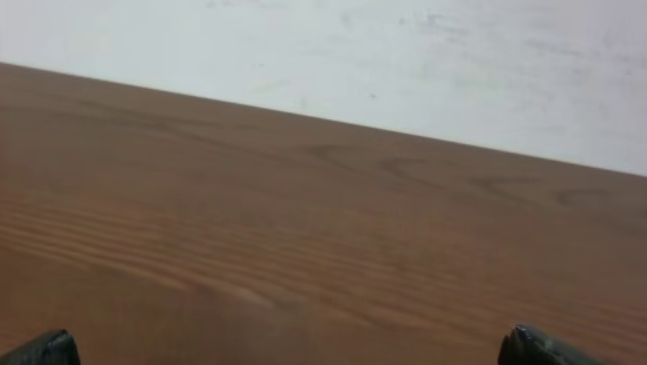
Say whether the spot at pixel (492, 135) is located less than 140cm from the camera that shot this. Yes or no?
Answer:
Yes
How far does the white wall at (401, 25) lie from the point of view of this shot? A rough figure will do.
Answer:
55cm
the spot at pixel (293, 11) vs the spot at pixel (369, 201), which is further away
Answer:
The spot at pixel (293, 11)
Could you estimate how far the spot at pixel (297, 25) is from the camera? A rough figure will do.
Answer:
56cm
